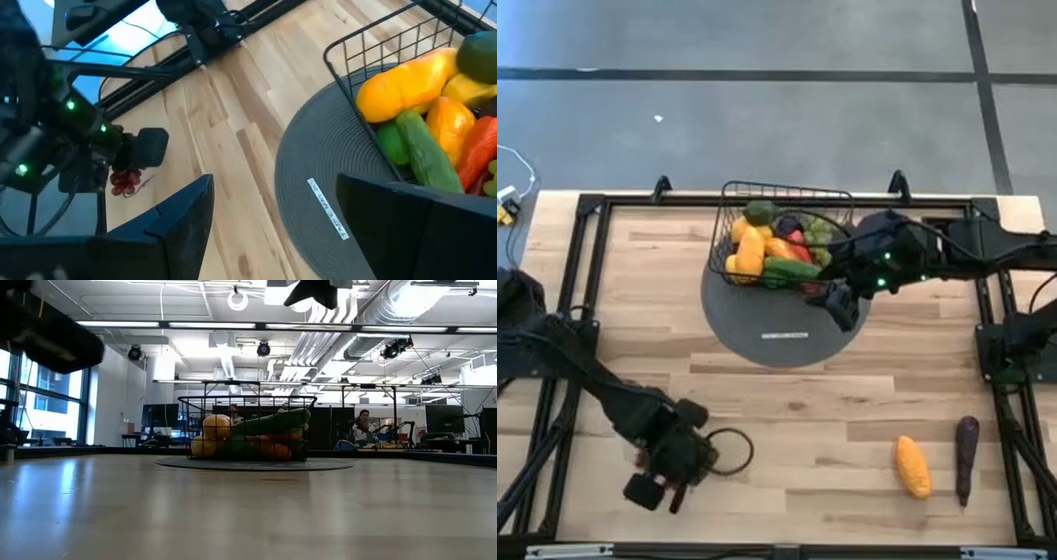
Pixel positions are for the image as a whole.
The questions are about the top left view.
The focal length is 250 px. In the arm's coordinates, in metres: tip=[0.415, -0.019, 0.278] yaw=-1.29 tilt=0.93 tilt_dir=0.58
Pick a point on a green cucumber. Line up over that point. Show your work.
Green cucumber: pixel (423, 151)
Going straight down, the gripper lands at: (341, 251)
Offset right in the picture ≈ 0.111 m
Offset up in the picture ≈ 0.088 m
Picture right, in the arm's axes = (cos(yaw), sin(yaw)) = (cos(-1.29), sin(-1.29)) = (0.277, -0.961)
Picture up, in the arm's axes = (-sin(yaw), cos(yaw)) = (0.961, 0.277)
Move = offset right · picture right + offset up · picture up = 0.111 · (0.277, -0.961) + 0.088 · (0.961, 0.277) = (0.115, -0.082) m
Goal = tip + move = (0.415, -0.019) + (0.115, -0.082) = (0.530, -0.101) m
Distance to move = √(0.115² + (-0.082)²) = 0.141 m
Lined up before moving (within 0.02 m)? 0.141 ≥ 0.02, so no
